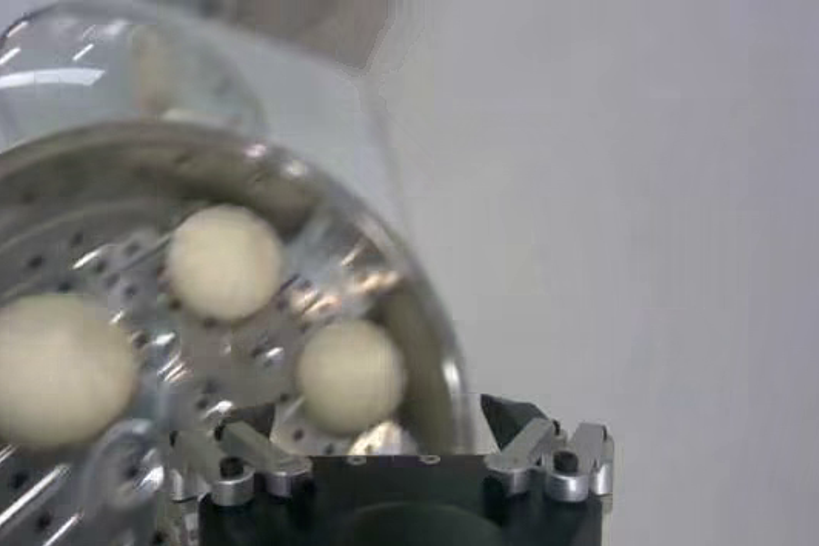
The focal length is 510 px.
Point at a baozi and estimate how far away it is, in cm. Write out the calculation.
Pixel: (351, 374)
Opposite edges: (303, 401), (398, 350)
Size in pixels = sqrt((398 - 303)**2 + (401 - 350)**2) = 108 px
Real size ~ 7.0 cm
Depth = focal length * real size / size in pixels = 510 * 7.0 / 108 = 33.1 cm
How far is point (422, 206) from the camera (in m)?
0.68
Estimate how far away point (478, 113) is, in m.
0.62
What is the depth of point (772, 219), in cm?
37.6
